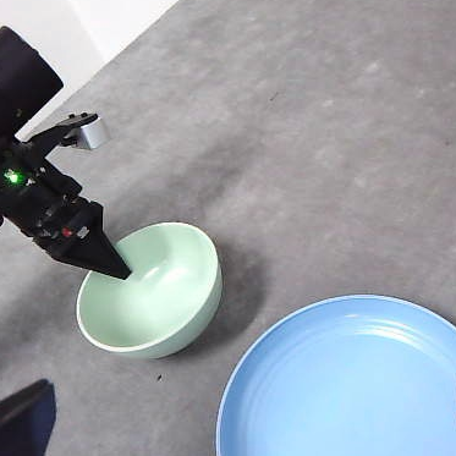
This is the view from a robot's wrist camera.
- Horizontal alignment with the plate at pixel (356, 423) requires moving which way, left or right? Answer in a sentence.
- Aligning the TCP with the plate at pixel (356, 423) requires a shift to the right.
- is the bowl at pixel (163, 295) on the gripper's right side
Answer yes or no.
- no
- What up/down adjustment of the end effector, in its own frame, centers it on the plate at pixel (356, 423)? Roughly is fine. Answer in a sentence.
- The gripper's vertical error to the plate at pixel (356, 423), expressed in its own frame, is 176 millimetres down.
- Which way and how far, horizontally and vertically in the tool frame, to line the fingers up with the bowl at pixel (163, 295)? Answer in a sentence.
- In the tool frame, pointing the fingers straight at the bowl at pixel (163, 295) calls for a shift of 88 millimetres left and 143 millimetres down.
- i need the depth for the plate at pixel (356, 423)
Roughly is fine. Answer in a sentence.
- Looking through the camera, the plate at pixel (356, 423) is about 393 millimetres away.
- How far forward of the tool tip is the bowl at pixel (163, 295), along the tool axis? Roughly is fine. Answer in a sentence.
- The approach-axis offset between the TCP and the bowl at pixel (163, 295) is 369 millimetres.
